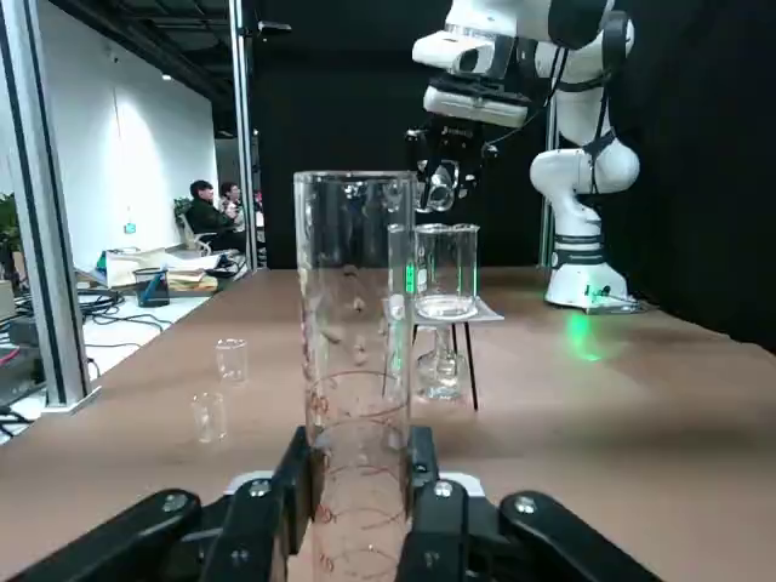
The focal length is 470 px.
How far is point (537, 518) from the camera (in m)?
0.097
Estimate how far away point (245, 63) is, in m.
1.669
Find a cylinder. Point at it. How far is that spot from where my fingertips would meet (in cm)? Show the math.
Where the fingertips would meet: at (365, 450), depth ≈ 15.6 cm
Cylinder: at (354, 215), depth ≈ 10.9 cm
Ahead = object depth - fingertip depth = 10.9 - 15.6 = -4.7 cm
Right of the fingertips ≈ 0.0 cm
Down from the fingertips ≈ -7.0 cm
Straight-line distance = sqrt(ahead^2 + right^2 + down^2) = sqrt((-4.7)^2 + 0.0^2 + (-7.0)^2) = 8.4 cm
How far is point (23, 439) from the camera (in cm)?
57.6
